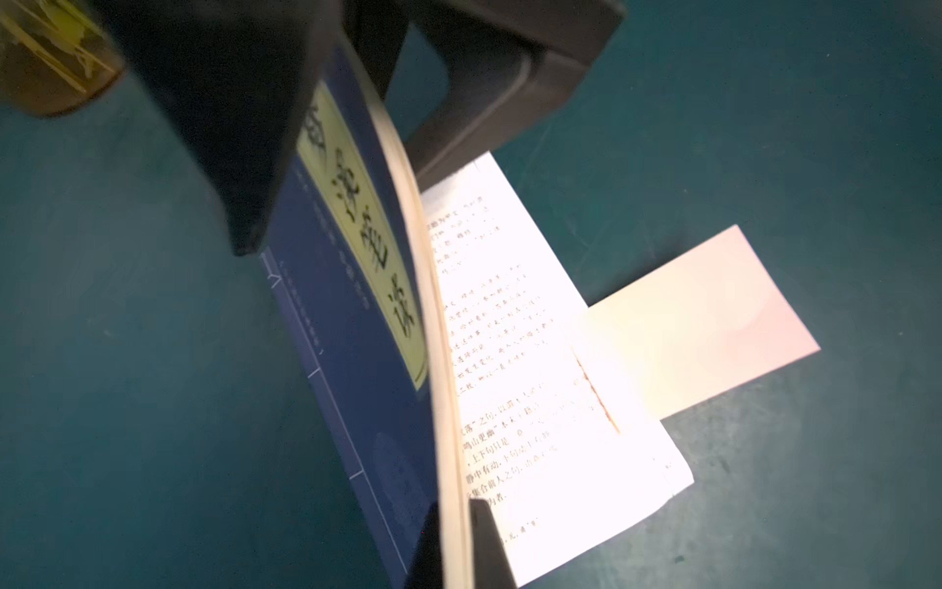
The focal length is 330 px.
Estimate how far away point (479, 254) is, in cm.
16.1
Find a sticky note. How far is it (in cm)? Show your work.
Position in the image: (702, 316)
Edges: (596, 389), (777, 287)
Size in pixels = √((777 − 596)² + (389 − 287)²) = 208 px
Physical size ≈ 8.4 cm
Depth = focal length × physical size ÷ size in pixels = 330 × 8.4 ÷ 208 = 13.3 cm
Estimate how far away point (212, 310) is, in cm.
18.0
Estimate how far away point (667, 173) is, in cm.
15.4
